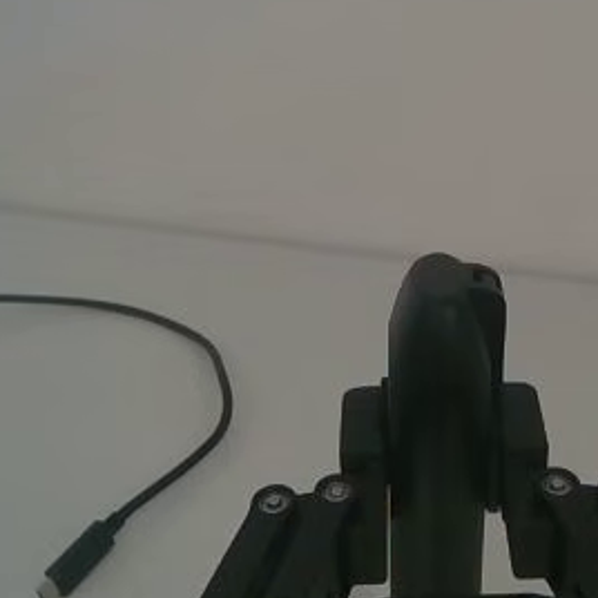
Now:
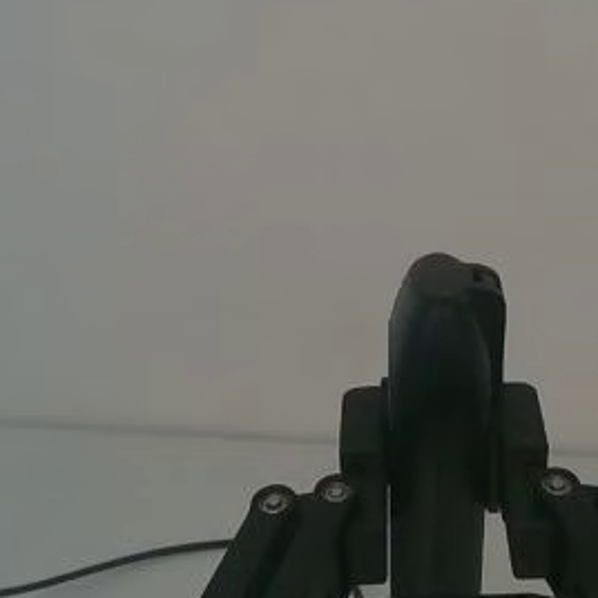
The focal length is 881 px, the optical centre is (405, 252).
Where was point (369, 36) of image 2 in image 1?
out of view
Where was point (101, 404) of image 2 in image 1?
out of view
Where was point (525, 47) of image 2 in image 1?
out of view
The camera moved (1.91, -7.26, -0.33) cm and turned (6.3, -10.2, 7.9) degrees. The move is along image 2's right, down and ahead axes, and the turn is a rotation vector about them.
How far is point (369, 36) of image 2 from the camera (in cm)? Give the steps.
In image 1: out of view, so can't triangulate
Depth by eye ≈ 50.8 cm
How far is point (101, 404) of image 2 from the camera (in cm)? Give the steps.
In image 1: out of view, so can't triangulate
Depth by eye ≈ 70.2 cm
